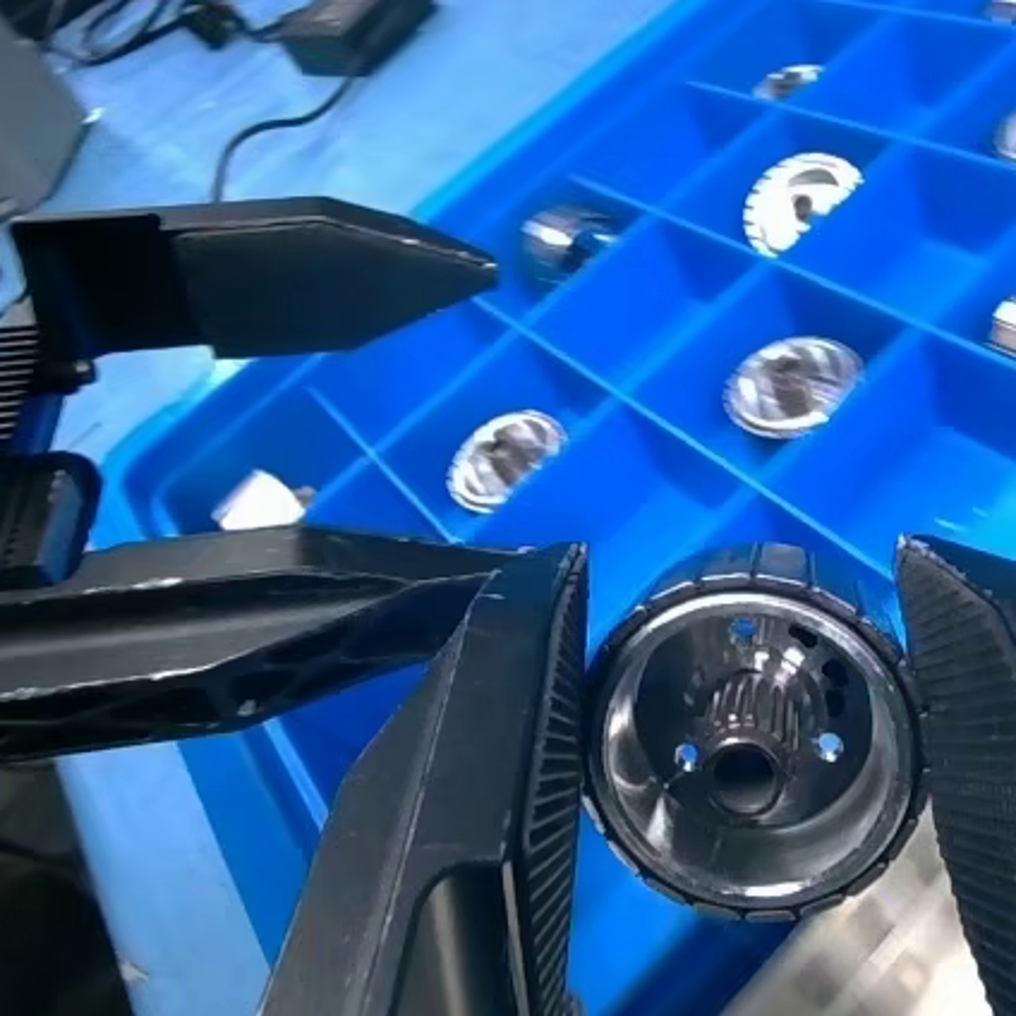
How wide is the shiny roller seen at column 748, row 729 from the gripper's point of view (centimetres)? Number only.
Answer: 3.5
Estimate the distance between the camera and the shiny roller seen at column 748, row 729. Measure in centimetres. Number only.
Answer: 9.2
